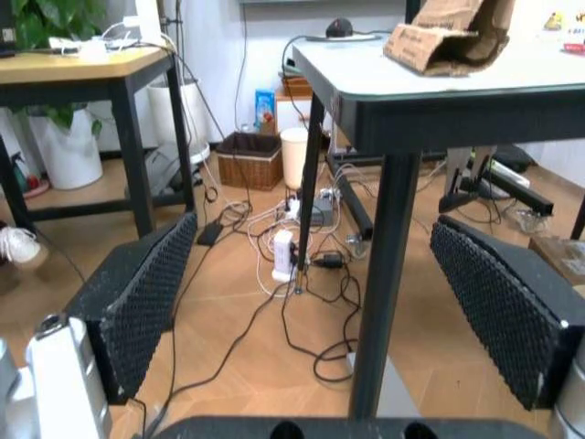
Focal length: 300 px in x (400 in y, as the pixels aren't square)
What distance is pixel (83, 123) from the camera at, in m? 2.09
Tell me: pixel (83, 191) or pixel (15, 302), which is nearer the camera? pixel (15, 302)
Are the camera and pixel (157, 55) more than 2.7m apart? Answer yes or no. no
